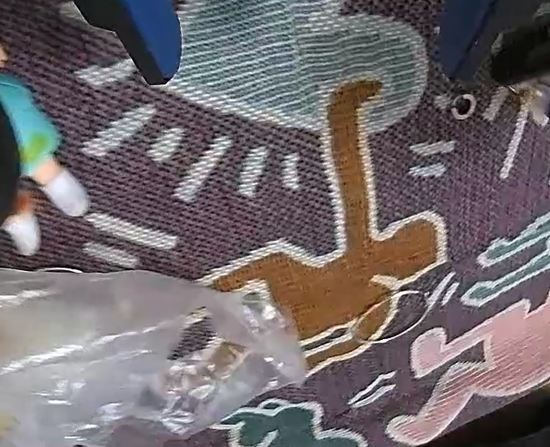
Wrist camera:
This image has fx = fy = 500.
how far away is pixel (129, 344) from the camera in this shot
16.4 cm
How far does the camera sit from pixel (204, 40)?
16.8 cm
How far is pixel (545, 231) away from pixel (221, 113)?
23.7 cm
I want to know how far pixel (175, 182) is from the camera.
20.2 cm
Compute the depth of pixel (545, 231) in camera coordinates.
30.2 cm
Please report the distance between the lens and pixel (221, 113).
18.8 cm
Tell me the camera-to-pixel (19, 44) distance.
14.9 cm
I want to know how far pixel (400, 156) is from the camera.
22.7 cm
